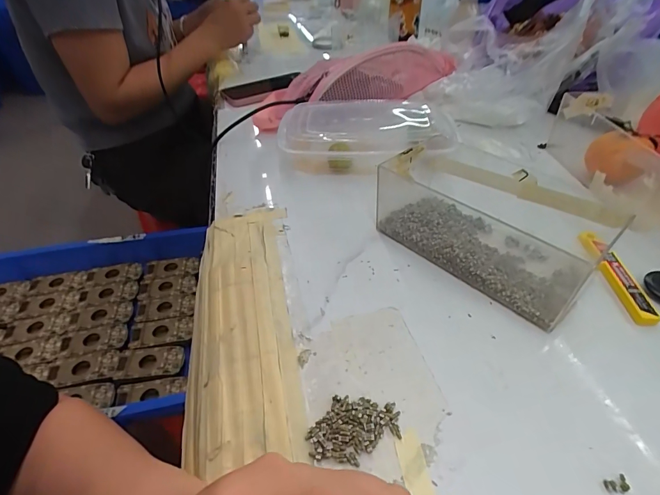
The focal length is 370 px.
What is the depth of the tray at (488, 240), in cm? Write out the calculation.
Endpoints: (380, 164), (584, 286)
Physical size ≈ 21.0 cm
Size in pixels = sqrt((584 - 380)^2 + (286 - 164)^2) = 238 px
Distance from the camera = focal length * physical size / size in pixels = 370 * 21.0 / 238 = 32.6 cm
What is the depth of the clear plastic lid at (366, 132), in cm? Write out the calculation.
Endpoints: (278, 128), (455, 132)
Physical size ≈ 22.5 cm
Size in pixels = sqrt((455 - 278)^2 + (132 - 128)^2) = 177 px
Distance from the camera = focal length * physical size / size in pixels = 370 * 22.5 / 177 = 47.0 cm
